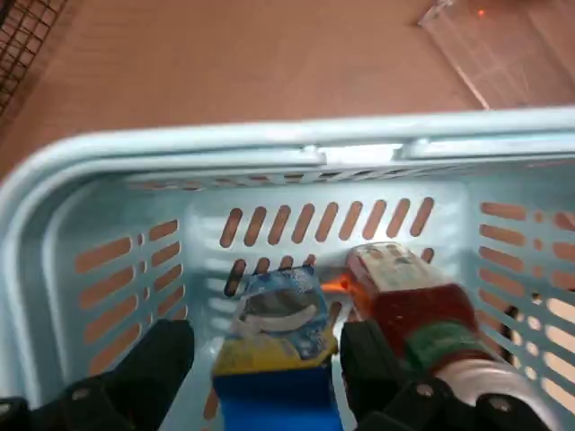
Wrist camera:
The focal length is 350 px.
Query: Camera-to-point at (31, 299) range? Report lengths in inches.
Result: 5.8 inches from the camera.
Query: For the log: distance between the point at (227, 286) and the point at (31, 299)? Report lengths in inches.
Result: I'd say 7.3 inches.
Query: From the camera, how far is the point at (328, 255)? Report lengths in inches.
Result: The point at (328, 255) sits about 12.6 inches away.
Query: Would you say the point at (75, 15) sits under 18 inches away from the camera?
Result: yep
